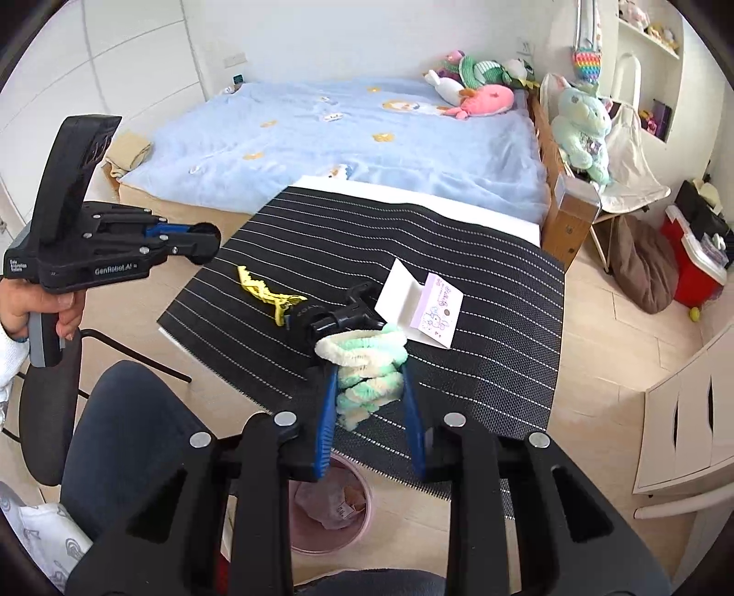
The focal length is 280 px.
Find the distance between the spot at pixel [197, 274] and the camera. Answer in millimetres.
331 millimetres
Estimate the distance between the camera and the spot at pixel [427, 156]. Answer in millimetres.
604 millimetres
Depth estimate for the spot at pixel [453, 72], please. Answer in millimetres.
922 millimetres
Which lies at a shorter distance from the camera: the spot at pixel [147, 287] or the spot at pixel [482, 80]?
the spot at pixel [482, 80]
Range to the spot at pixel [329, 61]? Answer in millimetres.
1202 millimetres
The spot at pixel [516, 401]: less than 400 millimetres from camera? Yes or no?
yes
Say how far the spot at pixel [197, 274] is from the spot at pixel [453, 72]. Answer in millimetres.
1301 millimetres
